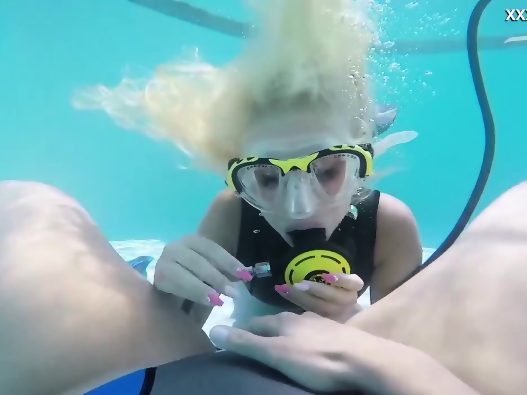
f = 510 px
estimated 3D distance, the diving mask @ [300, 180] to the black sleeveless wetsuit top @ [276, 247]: 12.0 centimetres
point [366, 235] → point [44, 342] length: 46.4 centimetres
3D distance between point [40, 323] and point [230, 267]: 15.5 centimetres
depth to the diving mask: 55.7 centimetres
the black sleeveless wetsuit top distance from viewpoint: 64.3 centimetres
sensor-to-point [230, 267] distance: 43.8 centimetres
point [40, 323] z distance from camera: 34.5 centimetres
